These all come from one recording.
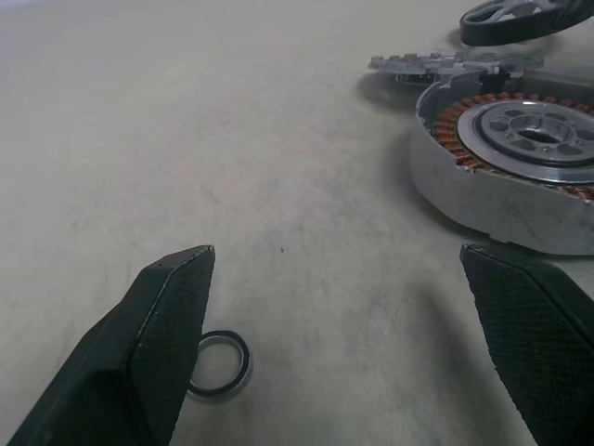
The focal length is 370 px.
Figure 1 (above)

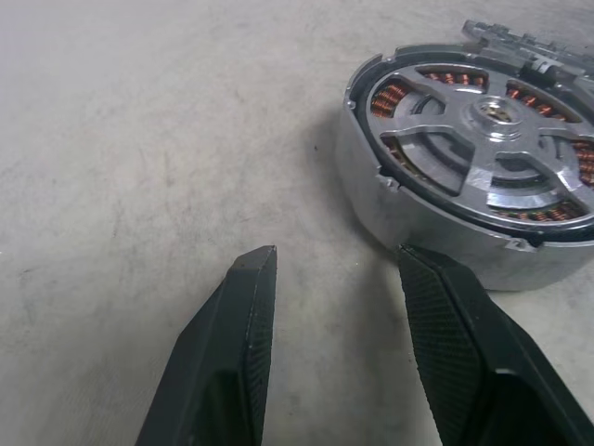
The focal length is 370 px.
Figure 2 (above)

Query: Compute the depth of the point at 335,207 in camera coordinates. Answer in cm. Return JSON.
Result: {"answer_cm": 10.0}
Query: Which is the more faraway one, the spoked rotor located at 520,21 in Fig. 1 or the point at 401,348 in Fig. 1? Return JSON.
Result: {"answer": "spoked rotor located at 520,21 in Fig. 1"}
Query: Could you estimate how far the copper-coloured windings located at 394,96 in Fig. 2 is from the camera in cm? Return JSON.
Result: {"answer_cm": 12.0}
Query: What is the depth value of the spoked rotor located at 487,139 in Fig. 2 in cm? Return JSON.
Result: {"answer_cm": 10.4}
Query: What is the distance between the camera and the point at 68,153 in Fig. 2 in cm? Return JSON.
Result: {"answer_cm": 11.5}
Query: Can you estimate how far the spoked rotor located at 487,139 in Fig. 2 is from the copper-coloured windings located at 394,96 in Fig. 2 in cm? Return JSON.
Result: {"answer_cm": 3.3}
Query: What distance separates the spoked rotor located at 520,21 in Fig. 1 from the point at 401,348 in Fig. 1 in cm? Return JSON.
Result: {"answer_cm": 17.4}
